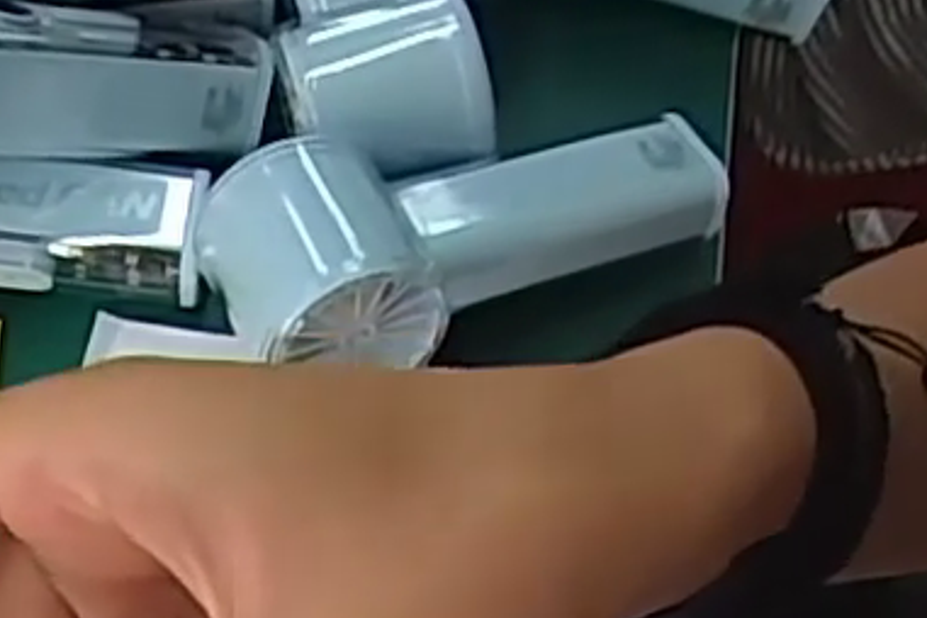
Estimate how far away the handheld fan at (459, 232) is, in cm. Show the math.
Endpoints: (198, 254), (722, 225)
Physical size ~ 15.3 cm
Size in the image = sqrt((722 - 198)**2 + (254 - 225)**2) = 525 px
Focal length ~ 1490 px
Distance from the camera = focal length * physical size / size in the image = 1490 * 15.3 / 525 = 43.4 cm
